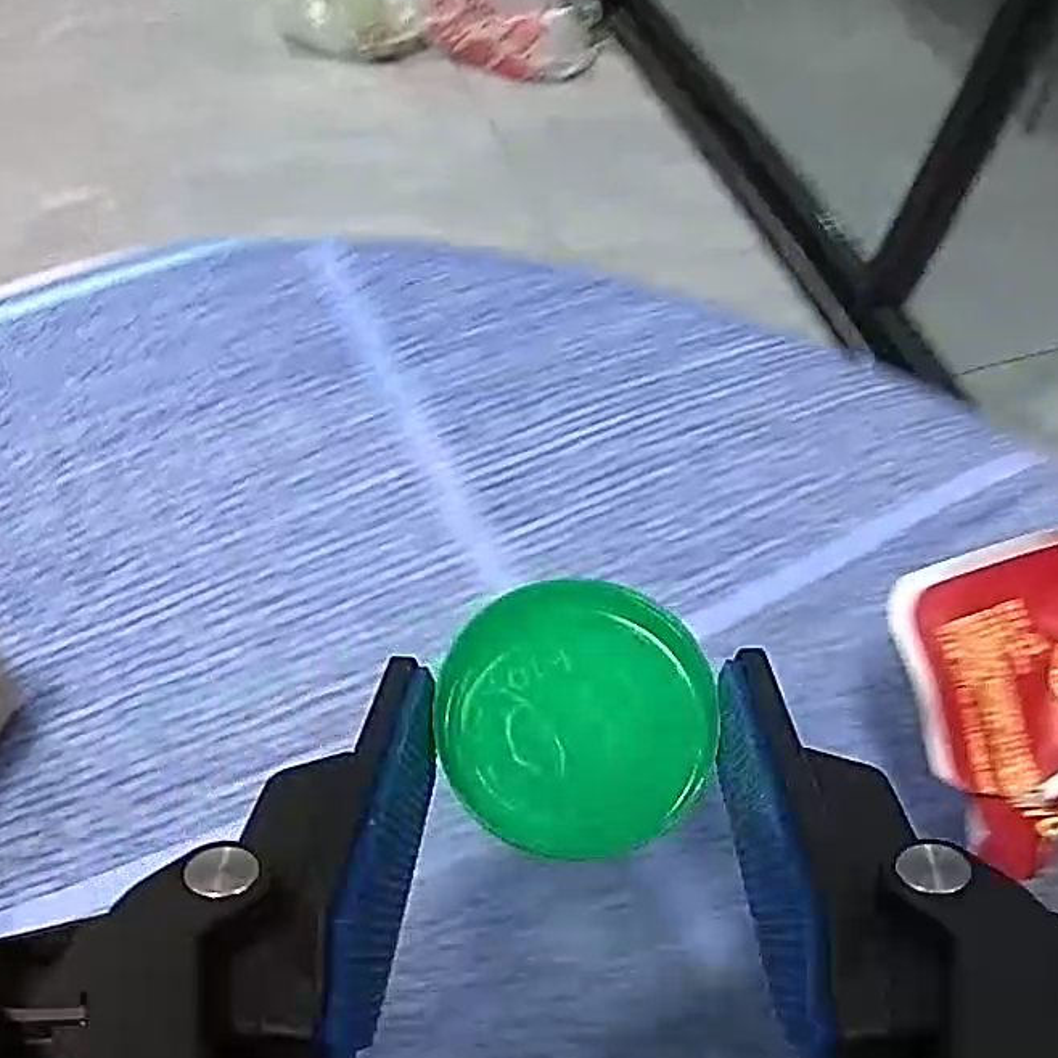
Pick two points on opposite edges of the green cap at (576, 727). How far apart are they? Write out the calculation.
Actual size ≈ 3.4 cm
Endpoints: (576, 581), (576, 857)
Size in the image = 857 − 581 = 276 px
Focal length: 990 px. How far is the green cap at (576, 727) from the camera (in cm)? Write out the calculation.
Distance from the camera = focal length × actual size ÷ size in the image = 990 × 3.4 ÷ 276 = 12.2 cm
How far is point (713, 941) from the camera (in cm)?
17.3
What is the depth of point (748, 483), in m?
0.236
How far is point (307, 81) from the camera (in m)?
1.198
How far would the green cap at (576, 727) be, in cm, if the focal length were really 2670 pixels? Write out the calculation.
Distance from the camera = focal length × actual size ÷ size in the image = 2670 × 3.4 ÷ 276 = 32.9 cm
